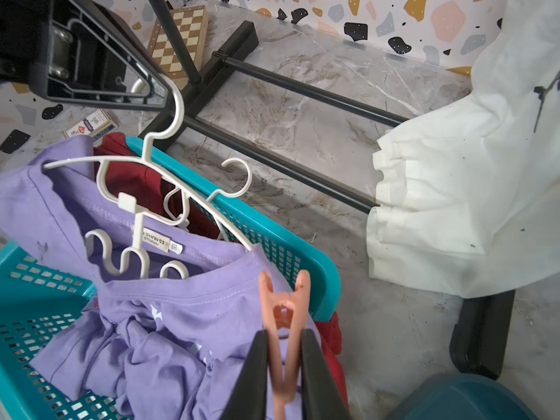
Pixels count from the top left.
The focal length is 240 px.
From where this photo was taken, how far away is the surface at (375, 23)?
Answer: about 489 millimetres
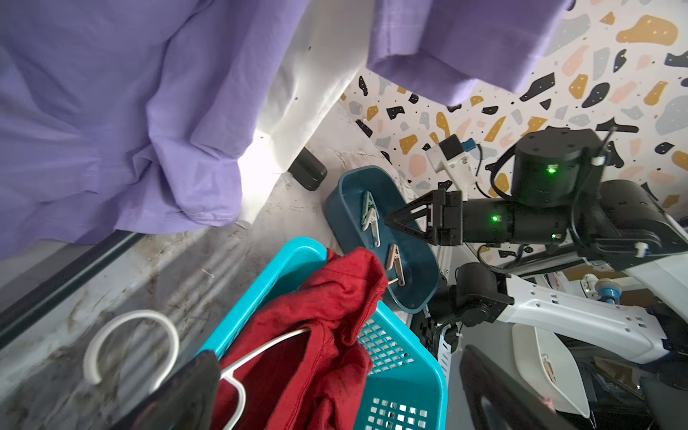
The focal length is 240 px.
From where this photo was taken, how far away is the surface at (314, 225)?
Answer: about 404 millimetres
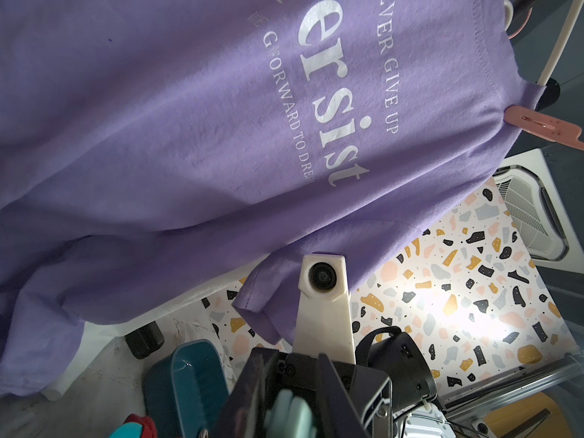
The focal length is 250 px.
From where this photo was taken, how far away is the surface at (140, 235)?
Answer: about 274 millimetres
